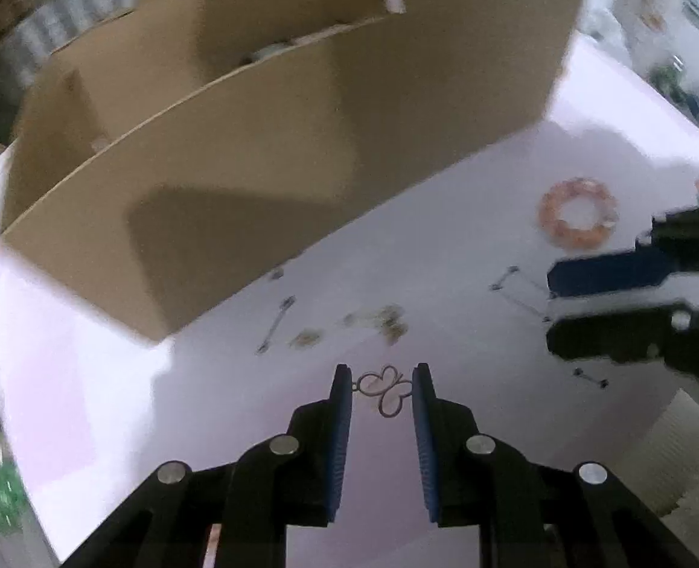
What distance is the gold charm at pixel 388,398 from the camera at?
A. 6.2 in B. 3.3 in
A
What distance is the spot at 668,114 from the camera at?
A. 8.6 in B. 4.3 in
A
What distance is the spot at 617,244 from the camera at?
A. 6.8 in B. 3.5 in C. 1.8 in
A
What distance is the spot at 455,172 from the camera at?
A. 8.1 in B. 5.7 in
A
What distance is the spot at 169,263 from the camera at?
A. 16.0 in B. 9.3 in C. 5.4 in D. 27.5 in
C
